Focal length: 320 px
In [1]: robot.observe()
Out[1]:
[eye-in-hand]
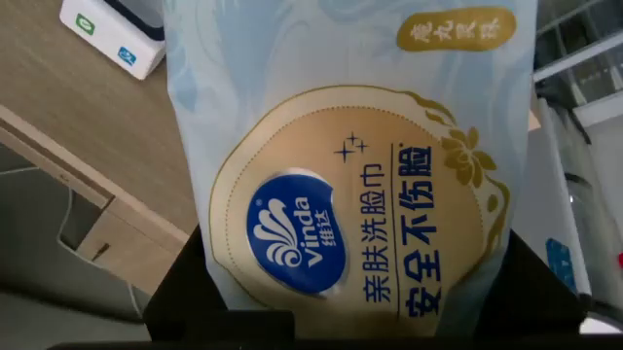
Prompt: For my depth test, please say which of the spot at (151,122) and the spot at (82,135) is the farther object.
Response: It would be the spot at (151,122).

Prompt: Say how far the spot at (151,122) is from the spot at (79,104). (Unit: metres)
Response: Approximately 0.071 m.

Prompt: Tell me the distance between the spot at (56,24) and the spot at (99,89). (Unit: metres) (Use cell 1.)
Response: 0.078 m or so.

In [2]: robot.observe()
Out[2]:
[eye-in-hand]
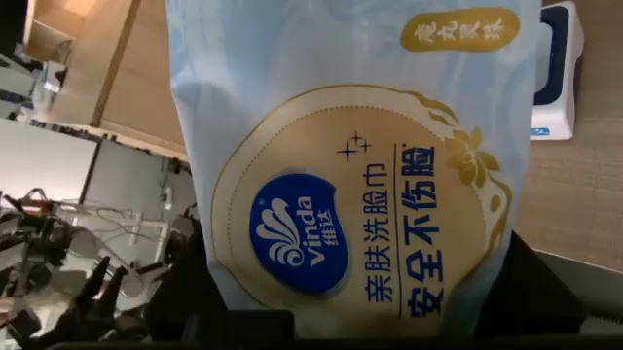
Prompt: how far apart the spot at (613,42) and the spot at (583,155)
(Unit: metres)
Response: They're about 0.118 m apart.

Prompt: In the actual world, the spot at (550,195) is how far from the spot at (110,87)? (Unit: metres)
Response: Around 0.800 m.

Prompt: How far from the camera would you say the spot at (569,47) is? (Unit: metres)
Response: The camera is 0.301 m from the spot at (569,47).

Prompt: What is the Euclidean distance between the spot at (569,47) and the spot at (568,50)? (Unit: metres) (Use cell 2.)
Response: That's roughly 0.003 m.

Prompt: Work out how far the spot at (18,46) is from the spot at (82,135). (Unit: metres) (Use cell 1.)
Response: I'd say 0.102 m.

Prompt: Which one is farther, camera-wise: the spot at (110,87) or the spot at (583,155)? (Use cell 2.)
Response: Probably the spot at (110,87).

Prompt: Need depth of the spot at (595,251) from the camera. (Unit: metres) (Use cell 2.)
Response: That's 0.282 m.

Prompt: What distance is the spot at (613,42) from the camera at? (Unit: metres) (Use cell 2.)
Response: It's about 0.312 m away.

